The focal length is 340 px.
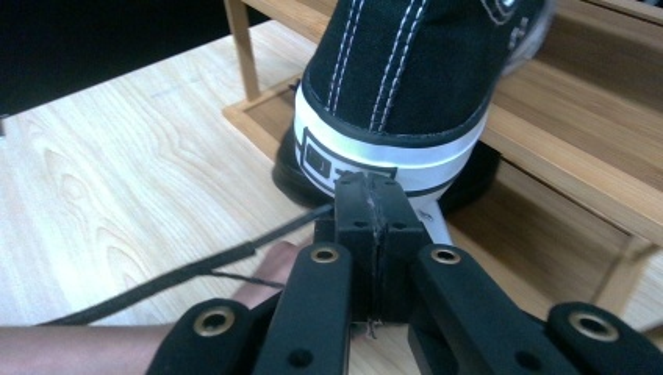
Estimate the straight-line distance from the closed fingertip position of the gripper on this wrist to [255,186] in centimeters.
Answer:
28.5

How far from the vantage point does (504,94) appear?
193 millimetres

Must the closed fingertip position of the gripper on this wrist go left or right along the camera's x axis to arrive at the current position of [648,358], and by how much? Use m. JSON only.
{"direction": "right", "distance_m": 0.037}

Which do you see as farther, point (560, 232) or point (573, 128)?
point (560, 232)

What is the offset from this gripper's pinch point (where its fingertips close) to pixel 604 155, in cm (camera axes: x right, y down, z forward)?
(12.4, -2.2, 5.2)

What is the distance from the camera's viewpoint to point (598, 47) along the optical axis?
0.231 metres

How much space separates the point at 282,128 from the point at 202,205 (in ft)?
0.459

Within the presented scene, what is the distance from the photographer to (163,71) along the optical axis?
0.520 metres

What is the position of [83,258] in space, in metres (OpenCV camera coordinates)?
(-0.236, 0.068, 0.322)

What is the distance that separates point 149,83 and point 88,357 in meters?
0.414

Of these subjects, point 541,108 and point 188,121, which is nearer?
point 541,108

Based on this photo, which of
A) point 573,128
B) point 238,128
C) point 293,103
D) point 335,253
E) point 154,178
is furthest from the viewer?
point 293,103

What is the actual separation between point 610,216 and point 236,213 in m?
0.306

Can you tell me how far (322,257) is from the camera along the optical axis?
7.5cm

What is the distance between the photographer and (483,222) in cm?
35.5

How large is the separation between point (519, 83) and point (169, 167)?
36.1cm

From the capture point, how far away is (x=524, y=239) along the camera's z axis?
34.3cm

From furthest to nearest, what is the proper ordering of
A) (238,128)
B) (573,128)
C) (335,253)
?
(238,128) > (573,128) > (335,253)

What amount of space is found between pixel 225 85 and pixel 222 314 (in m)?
0.492

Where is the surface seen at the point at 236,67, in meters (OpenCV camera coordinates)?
(-0.147, -0.186, 0.529)

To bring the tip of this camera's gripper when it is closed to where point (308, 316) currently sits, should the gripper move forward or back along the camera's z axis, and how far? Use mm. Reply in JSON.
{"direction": "back", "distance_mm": 56}

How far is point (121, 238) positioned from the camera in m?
0.336

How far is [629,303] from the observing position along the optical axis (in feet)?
1.014

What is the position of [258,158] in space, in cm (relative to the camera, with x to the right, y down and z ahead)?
(-8.7, -3.4, 40.9)

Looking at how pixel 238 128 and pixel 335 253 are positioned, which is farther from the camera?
pixel 238 128

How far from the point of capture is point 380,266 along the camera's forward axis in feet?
0.268

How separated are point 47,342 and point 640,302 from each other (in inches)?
18.22
